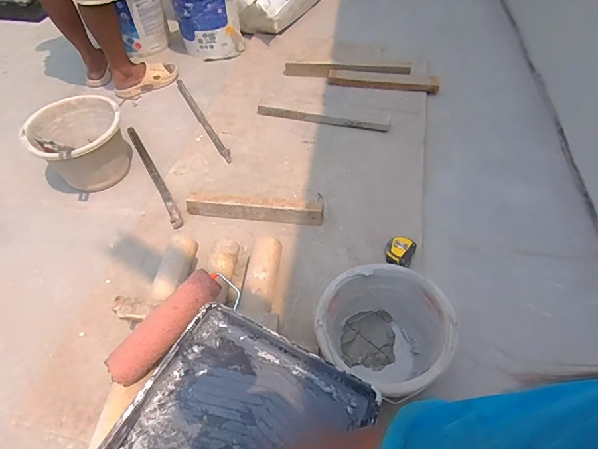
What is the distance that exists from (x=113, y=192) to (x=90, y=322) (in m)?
0.429

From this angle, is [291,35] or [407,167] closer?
[407,167]

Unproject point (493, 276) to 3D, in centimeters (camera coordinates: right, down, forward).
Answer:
(48.1, 12.9, 93.5)

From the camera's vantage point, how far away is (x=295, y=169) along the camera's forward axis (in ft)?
3.906

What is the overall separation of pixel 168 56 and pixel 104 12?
0.402 meters

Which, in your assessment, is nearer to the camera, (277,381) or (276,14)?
(277,381)

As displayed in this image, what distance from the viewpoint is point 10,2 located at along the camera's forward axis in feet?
6.188

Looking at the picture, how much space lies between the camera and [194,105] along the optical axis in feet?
4.629

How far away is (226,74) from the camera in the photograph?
5.075 ft

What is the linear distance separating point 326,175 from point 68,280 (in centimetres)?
75.3

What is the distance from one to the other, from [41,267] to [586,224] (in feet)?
4.606

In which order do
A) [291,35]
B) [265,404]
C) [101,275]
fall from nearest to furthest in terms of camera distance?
[265,404] < [101,275] < [291,35]

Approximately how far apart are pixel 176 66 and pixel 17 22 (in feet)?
3.231

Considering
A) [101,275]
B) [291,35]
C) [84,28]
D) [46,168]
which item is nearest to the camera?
[101,275]

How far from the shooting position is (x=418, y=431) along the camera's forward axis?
0.277 meters

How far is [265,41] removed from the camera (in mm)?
1698

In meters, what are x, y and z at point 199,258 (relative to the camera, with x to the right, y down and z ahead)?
(-0.262, 0.088, 0.994)

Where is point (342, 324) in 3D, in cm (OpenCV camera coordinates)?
(9.4, 21.5, 81.3)

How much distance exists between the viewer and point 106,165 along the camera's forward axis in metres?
1.114

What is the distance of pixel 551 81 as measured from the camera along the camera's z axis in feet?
4.057

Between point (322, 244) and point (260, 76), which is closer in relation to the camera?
point (322, 244)

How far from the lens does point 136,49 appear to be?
162.0 cm

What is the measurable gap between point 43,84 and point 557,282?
1.926 metres
